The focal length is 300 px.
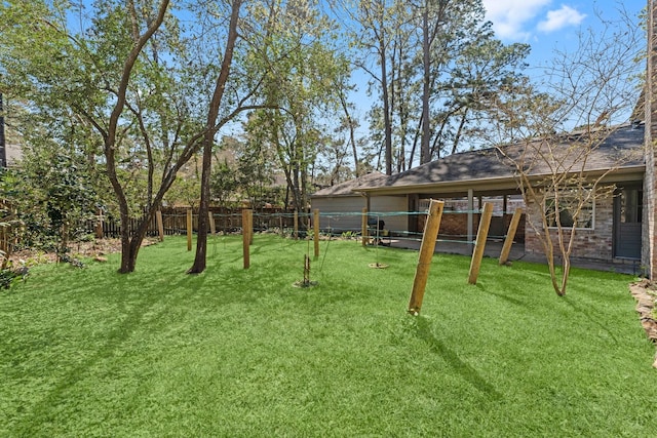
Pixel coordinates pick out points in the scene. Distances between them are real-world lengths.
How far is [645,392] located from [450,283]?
9.74ft

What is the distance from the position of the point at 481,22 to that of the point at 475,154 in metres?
11.0

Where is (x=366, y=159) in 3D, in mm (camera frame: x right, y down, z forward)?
(3011, -4657, 23406)

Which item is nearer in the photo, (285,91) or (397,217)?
(285,91)

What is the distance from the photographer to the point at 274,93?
23.8 ft

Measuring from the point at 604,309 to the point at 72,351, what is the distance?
5897 millimetres

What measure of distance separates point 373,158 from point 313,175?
531cm

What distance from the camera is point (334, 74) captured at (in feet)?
24.6

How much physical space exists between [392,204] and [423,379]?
1223cm

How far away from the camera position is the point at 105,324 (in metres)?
3.36

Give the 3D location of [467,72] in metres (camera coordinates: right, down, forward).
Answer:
(8.18, -8.63, 17.59)

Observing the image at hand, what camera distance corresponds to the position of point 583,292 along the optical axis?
450cm

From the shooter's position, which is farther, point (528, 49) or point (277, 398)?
point (528, 49)

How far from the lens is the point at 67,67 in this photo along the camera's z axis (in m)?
5.46

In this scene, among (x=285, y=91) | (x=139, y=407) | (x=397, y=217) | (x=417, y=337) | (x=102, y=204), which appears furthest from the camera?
(x=397, y=217)

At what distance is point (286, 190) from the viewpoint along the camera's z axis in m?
19.7

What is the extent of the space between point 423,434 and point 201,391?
58.3 inches

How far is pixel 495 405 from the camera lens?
194 cm

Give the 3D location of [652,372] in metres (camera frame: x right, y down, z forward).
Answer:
(2.52, 1.20, 2.33)

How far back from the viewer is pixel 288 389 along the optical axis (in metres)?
2.12

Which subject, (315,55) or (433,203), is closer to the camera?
(433,203)

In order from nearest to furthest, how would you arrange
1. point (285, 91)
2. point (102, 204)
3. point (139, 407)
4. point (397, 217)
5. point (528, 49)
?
point (139, 407) → point (102, 204) → point (285, 91) → point (397, 217) → point (528, 49)

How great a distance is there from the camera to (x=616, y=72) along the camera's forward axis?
4.11 m
